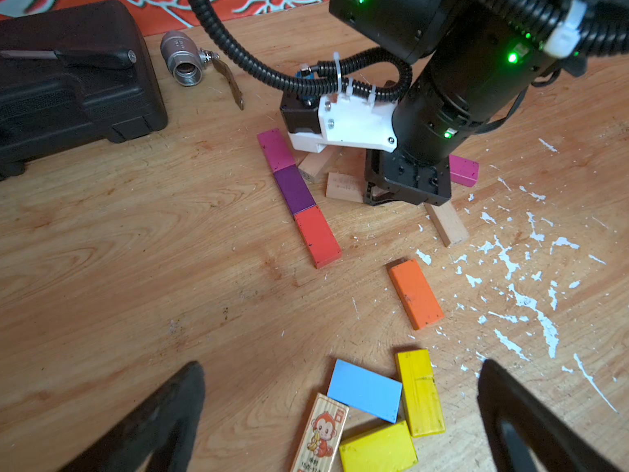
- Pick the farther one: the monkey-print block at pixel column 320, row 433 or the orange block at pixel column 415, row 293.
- The orange block
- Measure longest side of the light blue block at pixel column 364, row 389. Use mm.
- Approximately 61 millimetres
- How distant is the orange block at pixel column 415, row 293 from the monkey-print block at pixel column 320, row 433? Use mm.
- Approximately 139 millimetres
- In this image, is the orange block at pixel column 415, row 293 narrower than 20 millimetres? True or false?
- False
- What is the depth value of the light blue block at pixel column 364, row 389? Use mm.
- Approximately 235 millimetres
